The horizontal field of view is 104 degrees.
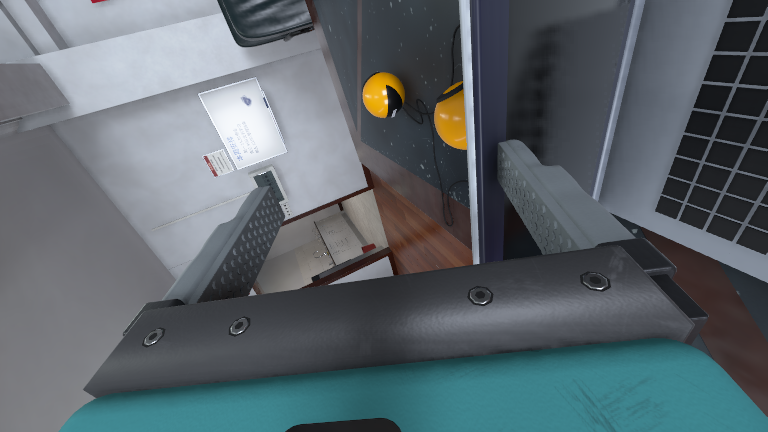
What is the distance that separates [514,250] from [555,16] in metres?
0.130

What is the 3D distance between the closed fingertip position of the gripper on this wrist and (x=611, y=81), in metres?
0.225

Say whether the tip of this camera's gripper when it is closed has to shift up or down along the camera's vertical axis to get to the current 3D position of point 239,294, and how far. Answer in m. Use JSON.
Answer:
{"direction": "down", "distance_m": 0.046}

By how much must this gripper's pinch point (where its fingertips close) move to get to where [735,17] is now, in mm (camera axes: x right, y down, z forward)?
(224, -109, 41)

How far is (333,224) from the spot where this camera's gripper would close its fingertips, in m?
7.991

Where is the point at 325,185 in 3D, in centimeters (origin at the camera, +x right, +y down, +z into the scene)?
(-79.8, -41.6, 414.4)

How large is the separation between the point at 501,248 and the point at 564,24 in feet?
0.398

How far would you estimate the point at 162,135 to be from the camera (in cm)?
318.5

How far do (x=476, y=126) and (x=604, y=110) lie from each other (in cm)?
20.1

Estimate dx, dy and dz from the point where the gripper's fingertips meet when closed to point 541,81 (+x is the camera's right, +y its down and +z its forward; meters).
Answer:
(0.080, -0.051, 0.002)

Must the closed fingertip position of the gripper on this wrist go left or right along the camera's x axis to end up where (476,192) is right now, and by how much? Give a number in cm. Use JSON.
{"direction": "right", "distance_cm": 4.6}

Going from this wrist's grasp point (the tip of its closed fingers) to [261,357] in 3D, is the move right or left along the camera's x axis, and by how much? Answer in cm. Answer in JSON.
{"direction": "left", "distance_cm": 2.3}

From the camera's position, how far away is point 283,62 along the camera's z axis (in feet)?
10.990

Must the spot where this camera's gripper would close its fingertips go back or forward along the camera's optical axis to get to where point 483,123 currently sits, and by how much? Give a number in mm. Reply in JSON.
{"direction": "back", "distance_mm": 25}

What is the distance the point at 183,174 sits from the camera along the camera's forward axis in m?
3.411

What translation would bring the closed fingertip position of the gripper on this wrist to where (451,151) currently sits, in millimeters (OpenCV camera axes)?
(137, -114, 463)

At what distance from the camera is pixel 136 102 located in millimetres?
2992

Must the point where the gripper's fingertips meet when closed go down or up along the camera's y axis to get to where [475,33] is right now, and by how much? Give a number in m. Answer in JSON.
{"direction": "up", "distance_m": 0.048}

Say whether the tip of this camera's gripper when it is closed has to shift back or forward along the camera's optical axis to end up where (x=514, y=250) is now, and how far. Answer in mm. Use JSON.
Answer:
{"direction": "forward", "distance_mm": 48}

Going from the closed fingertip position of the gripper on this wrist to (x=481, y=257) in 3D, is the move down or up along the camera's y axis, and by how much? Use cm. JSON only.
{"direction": "down", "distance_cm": 4.0}
